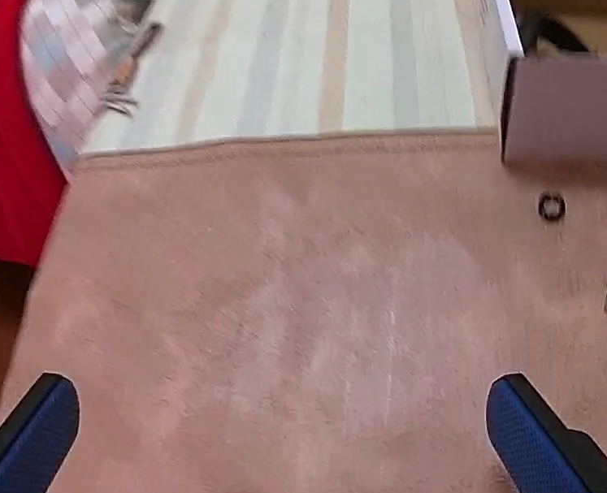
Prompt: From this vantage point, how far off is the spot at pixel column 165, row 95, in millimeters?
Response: Its depth is about 302 millimeters.

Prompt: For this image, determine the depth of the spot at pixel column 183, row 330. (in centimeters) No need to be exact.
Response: 22 centimeters, roughly.

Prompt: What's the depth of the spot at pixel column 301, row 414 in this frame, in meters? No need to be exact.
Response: Approximately 0.20 meters.

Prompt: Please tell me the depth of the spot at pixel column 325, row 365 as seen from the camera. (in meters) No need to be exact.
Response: It's roughly 0.20 meters from the lens.

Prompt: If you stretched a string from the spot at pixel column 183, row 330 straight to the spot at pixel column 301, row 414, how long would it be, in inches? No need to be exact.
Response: Close to 3 inches.

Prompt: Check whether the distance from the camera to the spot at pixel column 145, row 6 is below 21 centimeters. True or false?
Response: False

